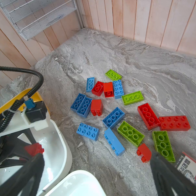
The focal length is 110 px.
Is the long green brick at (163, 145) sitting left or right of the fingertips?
Right.
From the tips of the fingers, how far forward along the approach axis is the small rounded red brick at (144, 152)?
106 millimetres.
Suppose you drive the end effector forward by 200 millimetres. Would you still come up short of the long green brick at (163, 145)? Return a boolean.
False
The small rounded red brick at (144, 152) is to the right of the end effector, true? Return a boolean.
True
